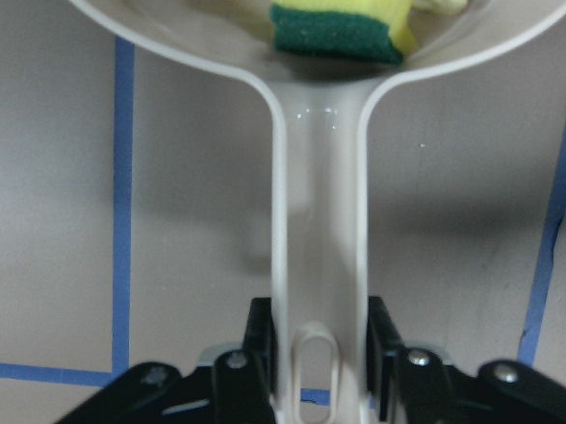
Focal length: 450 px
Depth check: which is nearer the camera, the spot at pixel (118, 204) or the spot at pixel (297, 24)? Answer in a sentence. The spot at pixel (297, 24) is nearer the lens.
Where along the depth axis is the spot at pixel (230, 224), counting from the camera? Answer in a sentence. The spot at pixel (230, 224) sits about 0.248 m away.
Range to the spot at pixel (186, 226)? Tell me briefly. Roughly 0.248 m from the viewpoint.
